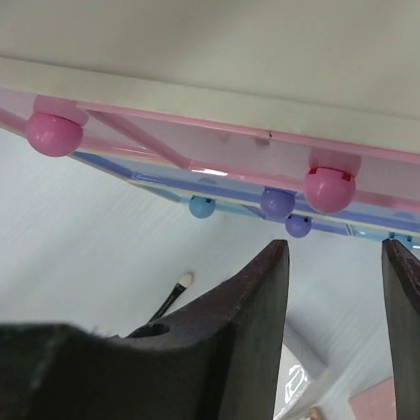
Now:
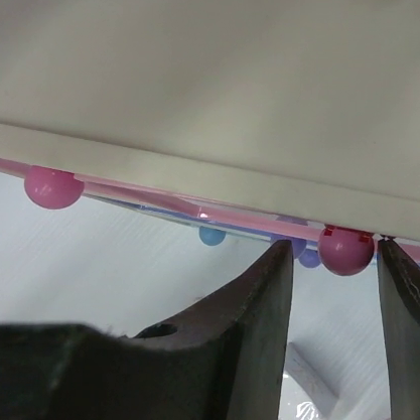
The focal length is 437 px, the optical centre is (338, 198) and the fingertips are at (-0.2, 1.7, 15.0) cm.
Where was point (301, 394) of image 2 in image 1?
[291, 357]
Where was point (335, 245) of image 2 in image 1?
[319, 184]
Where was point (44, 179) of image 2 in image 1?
[46, 126]
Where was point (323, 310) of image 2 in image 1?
[312, 282]
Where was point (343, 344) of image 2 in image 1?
[331, 314]
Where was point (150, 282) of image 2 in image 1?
[140, 258]
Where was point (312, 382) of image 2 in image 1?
[301, 348]
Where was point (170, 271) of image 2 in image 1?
[161, 247]
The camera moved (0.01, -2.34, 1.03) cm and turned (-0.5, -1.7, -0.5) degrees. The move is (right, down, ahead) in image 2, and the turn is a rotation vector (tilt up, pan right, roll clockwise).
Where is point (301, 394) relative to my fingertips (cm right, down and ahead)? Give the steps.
Match in image 1: (291, 357)
Lens distortion: small
Without the rotation = (291, 357) rotated by (0.5, 1.7, 0.5) degrees = (303, 352)
Shift in y = 352 - 394 = -42 px
Pixels from centre = 352 - 198 = 154 px
Depth = (focal length × move down - pixels from centre × move ahead) / shift = (437 × (-2.34) - 154 × 1.03) / (-42) = (-1022.58 - 158.62) / (-42) = -1181.2 / (-42) = 28.1 cm
Right of the camera = (x - centre x) × depth / focal length = (301 - 338) × 28.1 / 437 = -2.4 cm
Down from the camera = (y - centre y) × depth / focal length = (394 - 198) × 28.1 / 437 = 12.6 cm
Offset = (right, down, depth) - fingertips = (-2.4, 12.6, 28.1) - (-0.2, 1.7, 15.0) = (-2.2, 10.9, 13.1) cm
Would the fingertips close on that exact spot? no
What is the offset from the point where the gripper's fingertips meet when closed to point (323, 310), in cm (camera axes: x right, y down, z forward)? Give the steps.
Match in image 1: (312, 282)
Lens distortion: small
Without the rotation = (312, 282) rotated by (0.5, 1.7, 0.5) degrees = (324, 278)
Shift in y = 278 - 310 = -32 px
Pixels from centre = 278 - 198 = 80 px
Depth = (focal length × move down - pixels from centre × move ahead) / shift = (437 × (-2.34) - 80 × 1.03) / (-32) = (-1022.58 - 82.4) / (-32) = -1104.98 / (-32) = 34.5 cm
Right of the camera = (x - centre x) × depth / focal length = (323 - 338) × 34.5 / 437 = -1.2 cm
Down from the camera = (y - centre y) × depth / focal length = (310 - 198) × 34.5 / 437 = 8.8 cm
Offset = (right, down, depth) - fingertips = (-1.2, 8.8, 34.5) - (-0.2, 1.7, 15.0) = (-1.0, 7.1, 19.5) cm
Would the fingertips close on that exact spot? no
